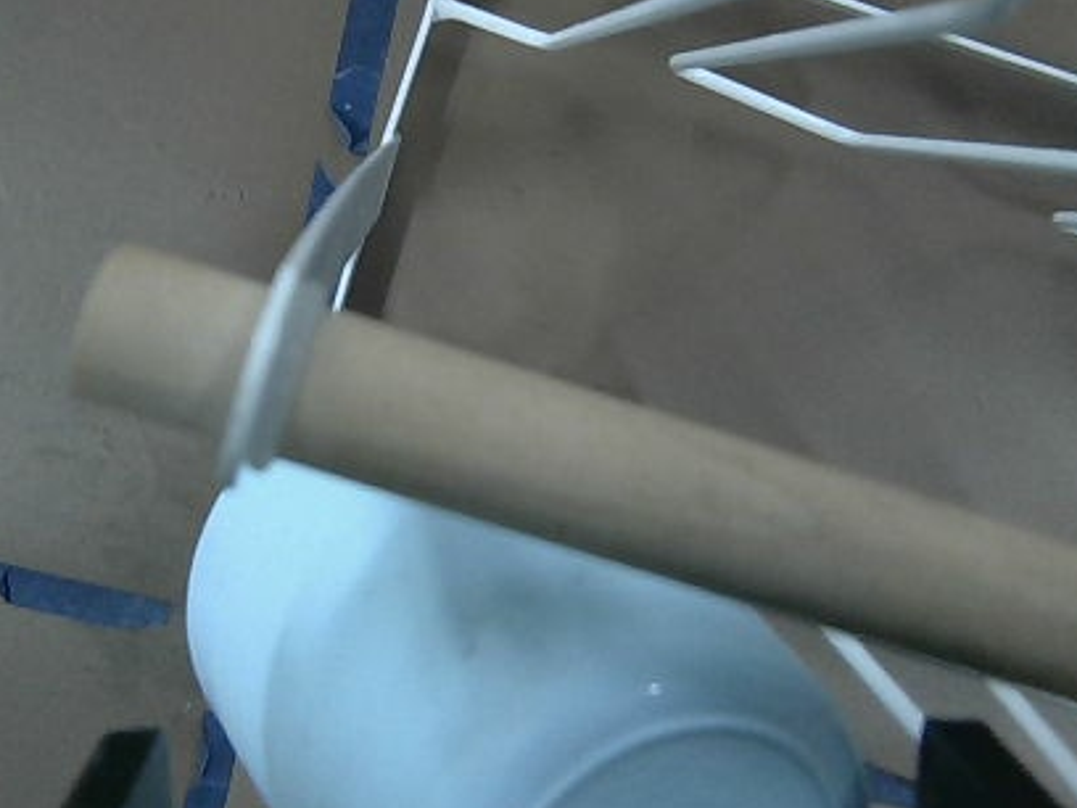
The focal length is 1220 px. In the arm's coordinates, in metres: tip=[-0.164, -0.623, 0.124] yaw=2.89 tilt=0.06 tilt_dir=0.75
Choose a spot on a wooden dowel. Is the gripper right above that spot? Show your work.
Wooden dowel: pixel (426, 418)
Where the gripper would land: (538, 763)
Error right in the picture ≈ -0.011 m
Error up in the picture ≈ 0.059 m
Picture right, in the arm's axes = (cos(yaw), sin(yaw)) = (cos(2.89), sin(2.89)) = (-0.969, 0.249)
Picture up, in the arm's axes = (-sin(yaw), cos(yaw)) = (-0.249, -0.969)
Move = error right × picture right + error up × picture up = -0.011 × (-0.969, 0.249) + 0.059 × (-0.249, -0.969) = (-0.004, -0.060) m
Goal = tip + move = (-0.164, -0.623) + (-0.004, -0.060) = (-0.168, -0.683) m
Distance to move = √((-0.004)² + (-0.060)²) = 0.060 m
Lined up (within 0.02 m)? 0.060 ≥ 0.02, so no
